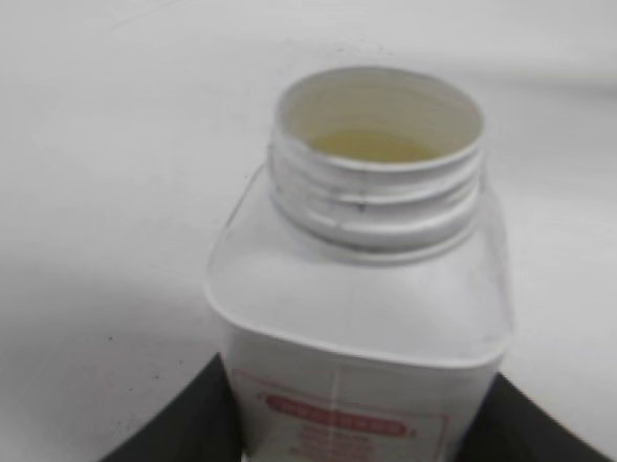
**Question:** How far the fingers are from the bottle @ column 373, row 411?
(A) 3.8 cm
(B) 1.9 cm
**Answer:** A

